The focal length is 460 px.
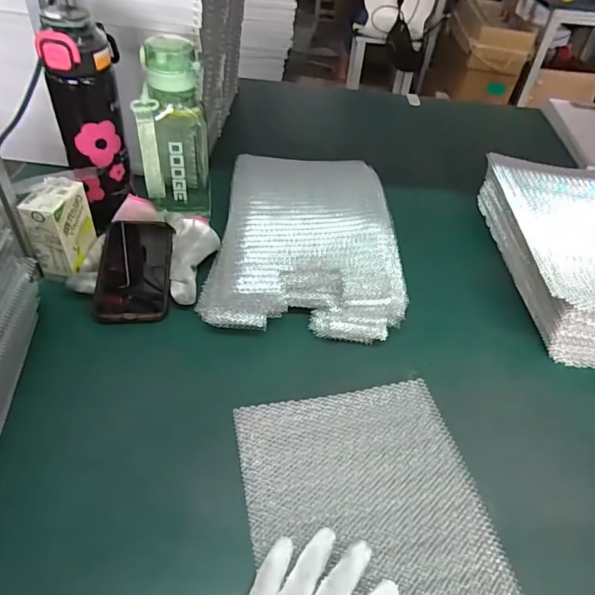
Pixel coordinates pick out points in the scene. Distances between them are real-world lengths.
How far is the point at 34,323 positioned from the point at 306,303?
30.0 centimetres

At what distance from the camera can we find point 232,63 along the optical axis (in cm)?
88.0

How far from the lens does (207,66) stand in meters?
0.657

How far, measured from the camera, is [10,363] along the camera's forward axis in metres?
0.445

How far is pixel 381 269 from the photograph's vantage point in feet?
1.746

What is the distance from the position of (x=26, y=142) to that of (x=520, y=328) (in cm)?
74.0

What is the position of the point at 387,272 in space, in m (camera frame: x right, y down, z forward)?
(0.103, -0.029, 0.529)

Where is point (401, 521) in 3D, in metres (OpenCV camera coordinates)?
(0.090, 0.194, 0.400)

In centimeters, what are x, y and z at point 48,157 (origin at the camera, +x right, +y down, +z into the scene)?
(-39.3, -22.1, 72.8)

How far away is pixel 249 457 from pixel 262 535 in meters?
0.067

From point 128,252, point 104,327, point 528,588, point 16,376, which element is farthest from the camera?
point 128,252

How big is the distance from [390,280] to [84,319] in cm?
34.5

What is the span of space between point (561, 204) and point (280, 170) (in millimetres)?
405

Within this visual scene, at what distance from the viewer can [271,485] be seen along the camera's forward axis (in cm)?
40.8

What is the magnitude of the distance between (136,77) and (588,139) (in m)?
0.921

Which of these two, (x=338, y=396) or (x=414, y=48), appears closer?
(x=338, y=396)

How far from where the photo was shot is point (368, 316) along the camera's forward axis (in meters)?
0.516

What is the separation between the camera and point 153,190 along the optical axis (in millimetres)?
598

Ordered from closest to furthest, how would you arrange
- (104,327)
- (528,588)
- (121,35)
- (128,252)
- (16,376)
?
(528,588) < (16,376) < (104,327) < (121,35) < (128,252)

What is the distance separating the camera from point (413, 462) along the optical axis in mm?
435

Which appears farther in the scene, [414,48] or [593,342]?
[414,48]

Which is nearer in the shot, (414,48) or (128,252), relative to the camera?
(128,252)

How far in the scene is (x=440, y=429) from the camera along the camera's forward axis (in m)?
0.454
